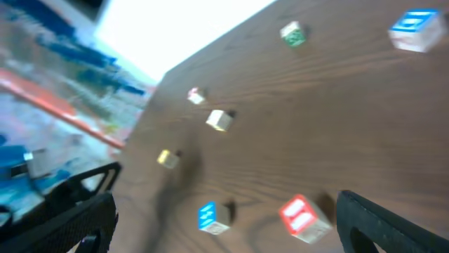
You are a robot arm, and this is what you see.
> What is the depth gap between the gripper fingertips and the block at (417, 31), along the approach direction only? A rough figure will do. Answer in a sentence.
The axial distance from the jaws to the block at (417, 31) is 18cm.
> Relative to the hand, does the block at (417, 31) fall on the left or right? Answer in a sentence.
The lateral correction needed for the block at (417, 31) is to the right.
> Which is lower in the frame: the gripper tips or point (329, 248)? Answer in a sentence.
Point (329, 248) is lower in the frame.
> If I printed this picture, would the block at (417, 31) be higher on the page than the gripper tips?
Yes.
